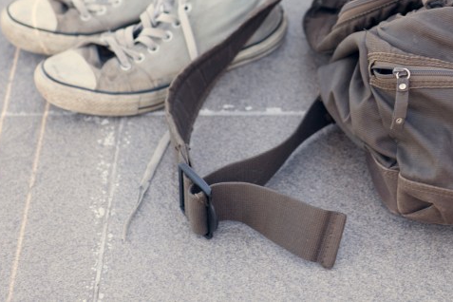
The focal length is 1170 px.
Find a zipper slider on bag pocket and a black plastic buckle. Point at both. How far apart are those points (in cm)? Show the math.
Zipper slider on bag pocket: at (400, 97), depth ~ 103.9 cm
Black plastic buckle: at (206, 193), depth ~ 107.6 cm
Difference in the image plane ~ 19.9 cm
Depth difference = 107.6 - 103.9 = 3.7 cm
Straight-line distance = sqrt(difference in the image plane**2 + depth difference**2) = sqrt(19.9**2 + 3.7**2) = 20.2 cm
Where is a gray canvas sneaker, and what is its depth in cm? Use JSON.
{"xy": [166, 31], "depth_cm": 120.8}
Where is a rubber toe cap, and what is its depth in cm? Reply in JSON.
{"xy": [70, 69], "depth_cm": 118.5}
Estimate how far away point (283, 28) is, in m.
1.275
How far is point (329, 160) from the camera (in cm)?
117.5
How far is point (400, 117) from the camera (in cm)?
104.3
